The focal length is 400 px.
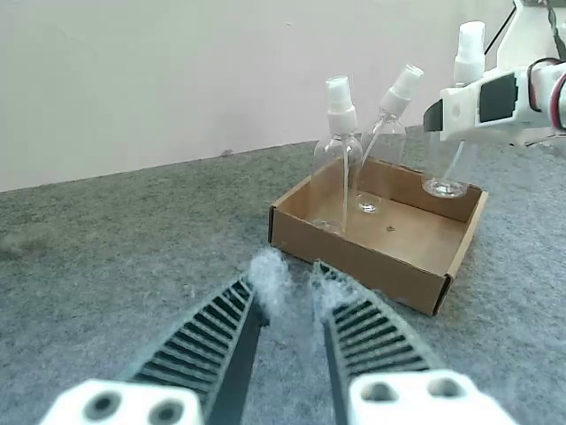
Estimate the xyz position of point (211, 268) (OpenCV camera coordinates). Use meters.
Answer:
(-0.058, 0.046, 0.328)

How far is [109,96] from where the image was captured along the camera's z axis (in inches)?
16.27

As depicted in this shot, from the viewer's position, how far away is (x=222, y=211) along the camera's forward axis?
0.40 meters

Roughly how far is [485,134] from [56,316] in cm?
31.8

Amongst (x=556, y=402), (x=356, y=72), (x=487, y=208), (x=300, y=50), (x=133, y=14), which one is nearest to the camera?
(x=556, y=402)

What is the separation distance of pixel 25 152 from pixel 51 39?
11.4 centimetres

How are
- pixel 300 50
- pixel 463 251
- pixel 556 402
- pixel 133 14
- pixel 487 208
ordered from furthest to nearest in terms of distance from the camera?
pixel 300 50 → pixel 487 208 → pixel 133 14 → pixel 463 251 → pixel 556 402

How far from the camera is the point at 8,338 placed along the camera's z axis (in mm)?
258

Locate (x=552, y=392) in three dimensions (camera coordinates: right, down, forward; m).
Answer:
(0.169, 0.113, 0.249)

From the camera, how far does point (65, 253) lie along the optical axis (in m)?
0.33

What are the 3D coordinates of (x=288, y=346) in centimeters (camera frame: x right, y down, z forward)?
(0.4, 9.0, 26.9)

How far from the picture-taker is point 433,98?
2.127ft

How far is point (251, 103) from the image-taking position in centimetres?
49.5

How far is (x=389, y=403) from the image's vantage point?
0.07m

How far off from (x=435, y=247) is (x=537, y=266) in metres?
0.09

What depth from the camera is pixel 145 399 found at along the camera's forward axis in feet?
0.25

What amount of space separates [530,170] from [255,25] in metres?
0.40

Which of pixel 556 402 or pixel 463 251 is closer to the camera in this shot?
pixel 556 402

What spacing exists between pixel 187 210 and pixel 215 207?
0.092ft

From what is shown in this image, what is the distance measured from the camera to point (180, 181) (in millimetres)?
446

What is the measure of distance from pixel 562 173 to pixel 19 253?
0.62 metres

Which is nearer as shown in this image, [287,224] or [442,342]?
[442,342]

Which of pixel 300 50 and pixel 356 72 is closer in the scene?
pixel 300 50
